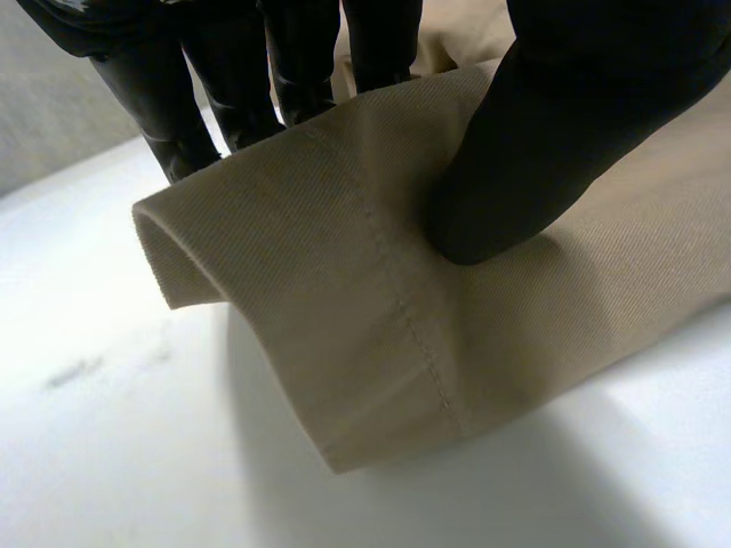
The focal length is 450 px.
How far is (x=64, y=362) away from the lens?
20.8 centimetres

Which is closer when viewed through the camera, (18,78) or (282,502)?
(282,502)

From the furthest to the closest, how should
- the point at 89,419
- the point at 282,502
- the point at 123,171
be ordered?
the point at 123,171 → the point at 89,419 → the point at 282,502

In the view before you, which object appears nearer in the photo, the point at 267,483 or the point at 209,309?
the point at 267,483

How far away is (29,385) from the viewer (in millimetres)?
202

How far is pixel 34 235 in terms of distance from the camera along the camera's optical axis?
1.298 feet

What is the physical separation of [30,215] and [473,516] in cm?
53.4

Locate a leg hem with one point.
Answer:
(377, 344)

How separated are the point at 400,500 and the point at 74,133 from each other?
2.402ft

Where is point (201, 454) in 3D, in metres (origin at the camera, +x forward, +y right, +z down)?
(0.141, -0.052, 0.056)

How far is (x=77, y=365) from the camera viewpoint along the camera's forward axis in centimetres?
20.1

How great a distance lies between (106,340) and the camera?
21.0cm

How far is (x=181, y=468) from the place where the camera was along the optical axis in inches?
5.51

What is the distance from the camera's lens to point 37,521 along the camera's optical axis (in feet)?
0.464

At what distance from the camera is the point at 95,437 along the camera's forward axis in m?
0.161

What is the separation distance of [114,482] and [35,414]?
68 millimetres

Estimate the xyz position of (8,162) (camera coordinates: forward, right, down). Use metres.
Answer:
(0.635, -0.512, -0.165)

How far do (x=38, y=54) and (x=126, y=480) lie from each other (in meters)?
0.675
